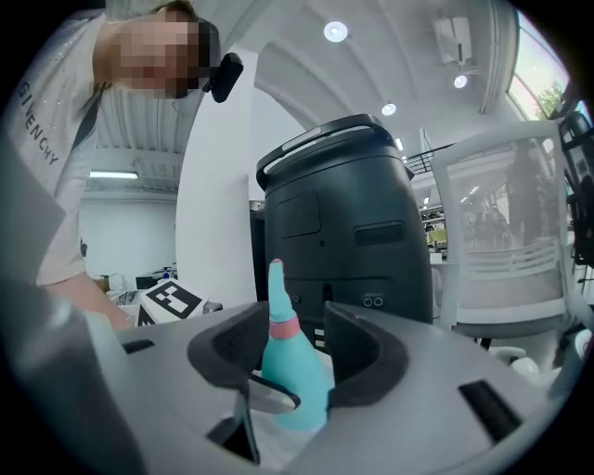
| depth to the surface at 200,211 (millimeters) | 371 |
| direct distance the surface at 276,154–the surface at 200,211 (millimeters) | 292 |
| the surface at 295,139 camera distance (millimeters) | 362 |
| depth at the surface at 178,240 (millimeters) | 319 |
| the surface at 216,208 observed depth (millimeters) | 409 |
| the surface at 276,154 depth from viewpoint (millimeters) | 404 |
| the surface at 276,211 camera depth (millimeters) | 477 |
